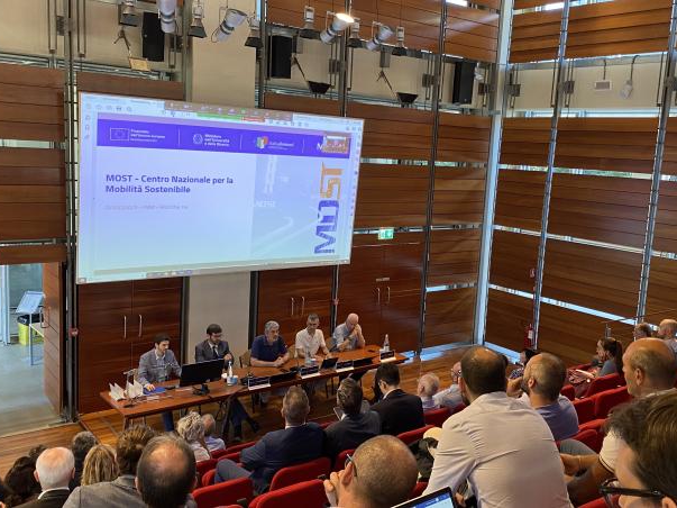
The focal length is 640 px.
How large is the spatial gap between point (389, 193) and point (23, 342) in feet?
18.7

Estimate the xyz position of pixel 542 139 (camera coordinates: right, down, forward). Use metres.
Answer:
(3.09, -1.72, 9.55)

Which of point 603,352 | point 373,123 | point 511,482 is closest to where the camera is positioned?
point 511,482

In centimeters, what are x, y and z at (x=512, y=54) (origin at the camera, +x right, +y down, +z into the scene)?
(275, -315, 1004)

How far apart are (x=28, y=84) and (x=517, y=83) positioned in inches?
270

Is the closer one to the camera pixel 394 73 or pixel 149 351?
pixel 149 351

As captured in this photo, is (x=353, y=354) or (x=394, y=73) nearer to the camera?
(x=353, y=354)

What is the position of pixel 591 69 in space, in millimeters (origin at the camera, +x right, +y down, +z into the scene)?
(3597, -2633, 8960)

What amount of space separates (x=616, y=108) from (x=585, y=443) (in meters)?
6.23

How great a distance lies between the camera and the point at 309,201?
8.41 m

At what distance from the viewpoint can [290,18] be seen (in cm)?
816

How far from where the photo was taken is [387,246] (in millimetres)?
9643

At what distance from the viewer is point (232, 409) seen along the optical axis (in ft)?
22.5

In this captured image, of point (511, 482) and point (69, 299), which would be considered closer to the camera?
point (511, 482)

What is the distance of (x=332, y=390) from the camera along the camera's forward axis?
27.5 ft

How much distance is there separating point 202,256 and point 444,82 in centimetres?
466

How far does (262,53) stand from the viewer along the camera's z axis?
8037mm

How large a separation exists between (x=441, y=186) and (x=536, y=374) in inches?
268

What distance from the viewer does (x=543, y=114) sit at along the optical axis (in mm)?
9719

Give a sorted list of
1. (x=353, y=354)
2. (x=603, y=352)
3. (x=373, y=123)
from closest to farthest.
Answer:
(x=603, y=352) → (x=353, y=354) → (x=373, y=123)

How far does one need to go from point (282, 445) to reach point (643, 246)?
20.4ft

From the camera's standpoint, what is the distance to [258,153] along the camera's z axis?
25.6ft

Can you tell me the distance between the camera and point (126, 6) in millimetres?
6932
